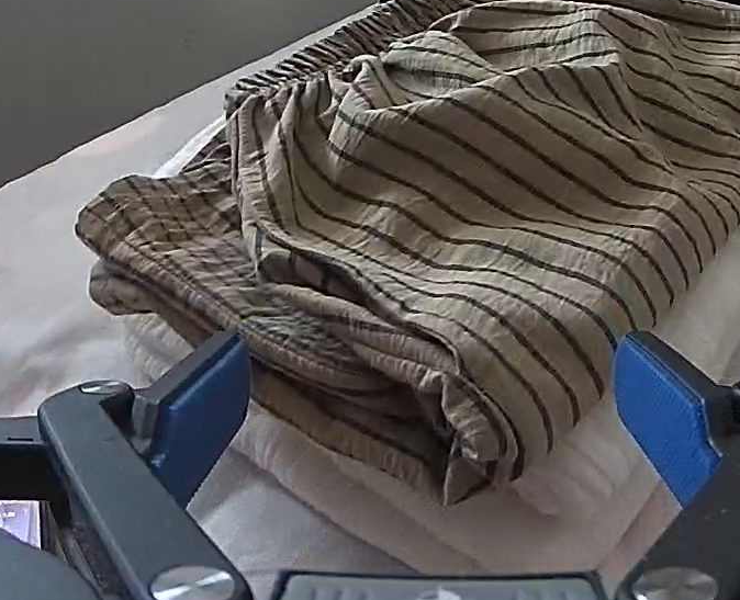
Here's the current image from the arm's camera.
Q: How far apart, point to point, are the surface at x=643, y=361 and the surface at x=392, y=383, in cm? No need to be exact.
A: 12 centimeters
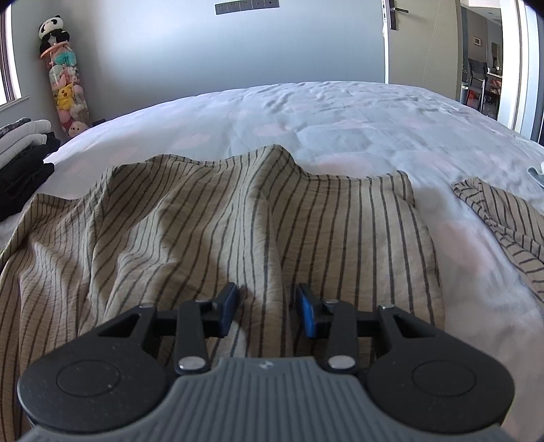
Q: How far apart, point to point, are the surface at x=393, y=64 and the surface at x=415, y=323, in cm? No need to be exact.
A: 196 centimeters
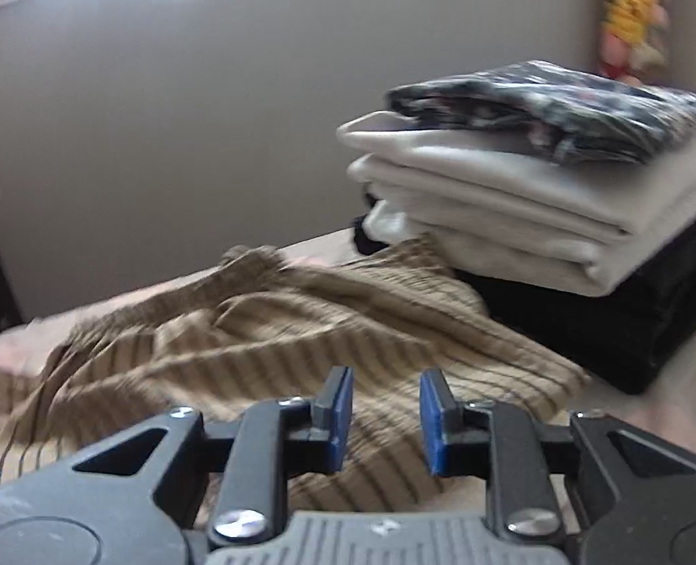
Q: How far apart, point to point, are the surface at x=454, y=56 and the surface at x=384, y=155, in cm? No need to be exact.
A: 116 centimeters
